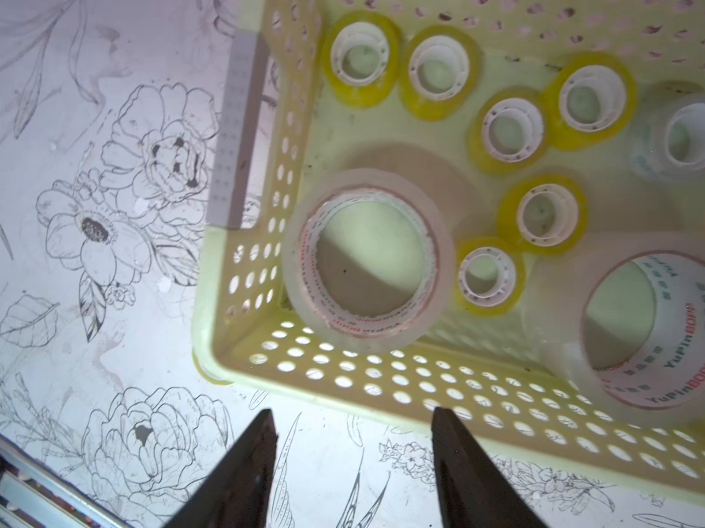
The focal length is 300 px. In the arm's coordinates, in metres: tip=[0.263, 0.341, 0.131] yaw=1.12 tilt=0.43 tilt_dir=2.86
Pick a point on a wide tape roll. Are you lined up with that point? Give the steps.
Wide tape roll: pixel (684, 371)
Spot straight below the gripper: (366, 351)
Error right in the picture ~ 0.189 m
Error up in the picture ~ -0.013 m
Picture right, in the arm's axes = (cos(yaw), sin(yaw)) = (cos(1.12), sin(1.12)) = (0.436, 0.900)
Picture up, in the arm's axes = (-sin(yaw), cos(yaw)) = (-0.900, 0.436)
Move = error right * picture right + error up * picture up = 0.189 * (0.436, 0.900) + (-0.013) * (-0.900, 0.436) = (0.094, 0.164) m
Goal = tip + move = (0.263, 0.341) + (0.094, 0.164) = (0.357, 0.505) m
Distance to move = sqrt(0.094**2 + 0.164**2) = 0.189 m
Lined up (within 0.02 m)? 0.189 >= 0.02, so no
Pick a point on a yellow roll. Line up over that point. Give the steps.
Yellow roll: pixel (364, 28)
Spot straight below the gripper: (366, 351)
Error right in the picture ~ -0.003 m
Error up in the picture ~ 0.182 m
Picture right, in the arm's axes = (cos(yaw), sin(yaw)) = (cos(1.12), sin(1.12)) = (0.436, 0.900)
Picture up, in the arm's axes = (-sin(yaw), cos(yaw)) = (-0.900, 0.436)
Move = error right * picture right + error up * picture up = -0.003 * (0.436, 0.900) + 0.182 * (-0.900, 0.436) = (-0.165, 0.077) m
Goal = tip + move = (0.263, 0.341) + (-0.165, 0.077) = (0.098, 0.418) m
Distance to move = sqrt((-0.165)**2 + 0.077**2) = 0.182 m
Already lined up (within 0.02 m)? 0.182 >= 0.02, so no
